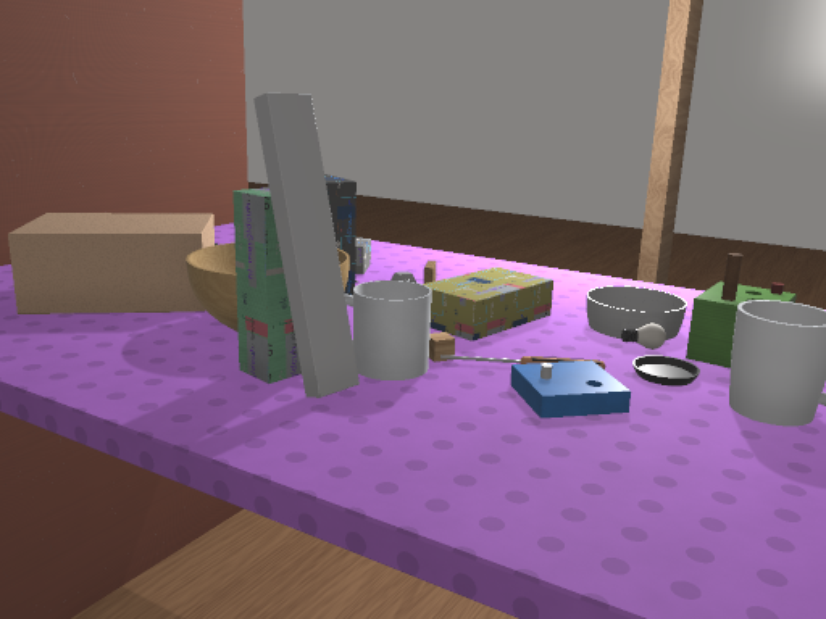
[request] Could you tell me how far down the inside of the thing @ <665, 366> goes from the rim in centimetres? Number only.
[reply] 0.7
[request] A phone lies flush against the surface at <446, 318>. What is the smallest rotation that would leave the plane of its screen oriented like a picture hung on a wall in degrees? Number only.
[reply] 0
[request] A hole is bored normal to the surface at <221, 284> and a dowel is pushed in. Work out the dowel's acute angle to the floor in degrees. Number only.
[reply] 4
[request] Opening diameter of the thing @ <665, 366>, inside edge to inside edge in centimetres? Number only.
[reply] 5.7
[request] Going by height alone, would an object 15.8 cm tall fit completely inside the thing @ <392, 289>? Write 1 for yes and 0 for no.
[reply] 0
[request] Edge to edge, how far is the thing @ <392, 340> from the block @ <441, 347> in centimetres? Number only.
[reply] 0.9
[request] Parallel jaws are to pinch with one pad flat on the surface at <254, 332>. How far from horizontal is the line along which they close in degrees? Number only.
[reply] 0
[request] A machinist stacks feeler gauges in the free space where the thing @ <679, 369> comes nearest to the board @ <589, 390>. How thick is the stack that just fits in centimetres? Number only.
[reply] 4.6
